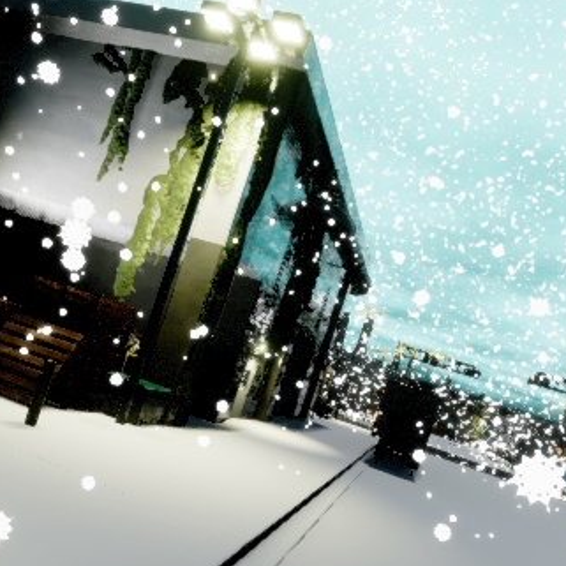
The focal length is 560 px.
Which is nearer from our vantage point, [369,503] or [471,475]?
[369,503]

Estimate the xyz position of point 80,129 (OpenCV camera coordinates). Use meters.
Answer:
(-6.00, -4.42, 17.37)

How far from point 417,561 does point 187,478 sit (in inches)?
174

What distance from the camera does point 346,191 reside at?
23.9 meters

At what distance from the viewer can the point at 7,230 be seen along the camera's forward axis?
863 inches

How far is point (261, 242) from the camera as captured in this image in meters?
19.6

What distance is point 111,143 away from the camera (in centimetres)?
1695

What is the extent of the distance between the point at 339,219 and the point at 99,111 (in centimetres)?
988

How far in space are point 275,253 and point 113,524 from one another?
624 inches

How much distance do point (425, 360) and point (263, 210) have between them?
40478mm

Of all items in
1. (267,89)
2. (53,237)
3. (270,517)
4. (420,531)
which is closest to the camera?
(270,517)

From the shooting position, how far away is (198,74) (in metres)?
16.8

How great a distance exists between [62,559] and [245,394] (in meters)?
17.5

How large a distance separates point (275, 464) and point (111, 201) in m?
8.79

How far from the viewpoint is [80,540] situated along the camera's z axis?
17.3ft

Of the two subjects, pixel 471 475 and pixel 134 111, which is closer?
pixel 134 111

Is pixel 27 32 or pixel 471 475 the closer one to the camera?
pixel 27 32

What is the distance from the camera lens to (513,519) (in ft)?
66.8

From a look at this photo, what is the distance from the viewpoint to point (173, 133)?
16638mm

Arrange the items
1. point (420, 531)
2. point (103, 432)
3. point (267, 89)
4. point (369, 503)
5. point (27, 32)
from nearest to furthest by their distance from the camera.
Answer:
1. point (103, 432)
2. point (420, 531)
3. point (369, 503)
4. point (267, 89)
5. point (27, 32)

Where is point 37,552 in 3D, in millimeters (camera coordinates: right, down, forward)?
(-2185, 2401, 4715)

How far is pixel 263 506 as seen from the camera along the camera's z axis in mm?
8874

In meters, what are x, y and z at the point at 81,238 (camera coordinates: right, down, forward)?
(-0.95, -0.19, 2.70)
